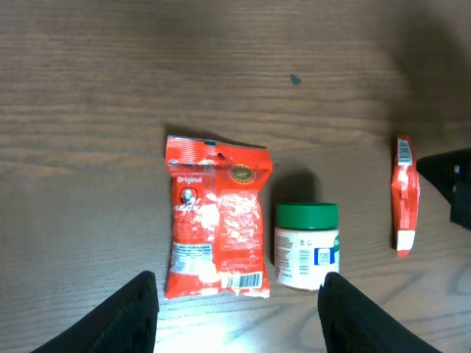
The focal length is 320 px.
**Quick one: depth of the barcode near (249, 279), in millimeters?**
330

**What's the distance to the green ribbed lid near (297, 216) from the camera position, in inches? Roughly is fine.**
12

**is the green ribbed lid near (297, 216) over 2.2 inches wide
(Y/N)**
N

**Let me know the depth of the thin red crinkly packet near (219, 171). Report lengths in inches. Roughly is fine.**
13

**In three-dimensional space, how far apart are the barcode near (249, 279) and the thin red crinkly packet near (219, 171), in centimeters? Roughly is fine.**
12

